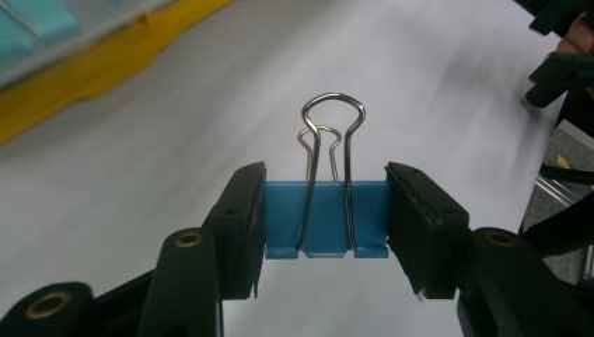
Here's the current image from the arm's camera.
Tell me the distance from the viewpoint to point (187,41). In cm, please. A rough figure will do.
25 centimetres
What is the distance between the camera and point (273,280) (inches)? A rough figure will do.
8 inches
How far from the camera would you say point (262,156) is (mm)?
225 millimetres
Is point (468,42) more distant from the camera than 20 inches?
nope
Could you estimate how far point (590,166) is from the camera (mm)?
1354 millimetres
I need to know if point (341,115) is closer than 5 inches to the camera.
nope
